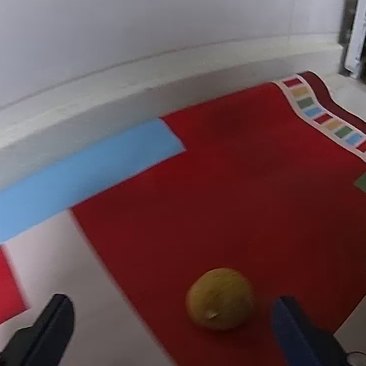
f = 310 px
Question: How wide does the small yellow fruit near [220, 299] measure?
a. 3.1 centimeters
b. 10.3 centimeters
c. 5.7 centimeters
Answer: a. 3.1 centimeters

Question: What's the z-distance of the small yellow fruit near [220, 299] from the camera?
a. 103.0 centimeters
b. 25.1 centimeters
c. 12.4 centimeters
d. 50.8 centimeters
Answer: c. 12.4 centimeters

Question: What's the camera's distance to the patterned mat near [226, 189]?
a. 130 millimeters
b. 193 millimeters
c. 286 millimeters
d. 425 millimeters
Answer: b. 193 millimeters

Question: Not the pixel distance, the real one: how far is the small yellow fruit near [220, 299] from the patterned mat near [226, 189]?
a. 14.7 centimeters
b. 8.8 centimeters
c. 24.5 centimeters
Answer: b. 8.8 centimeters

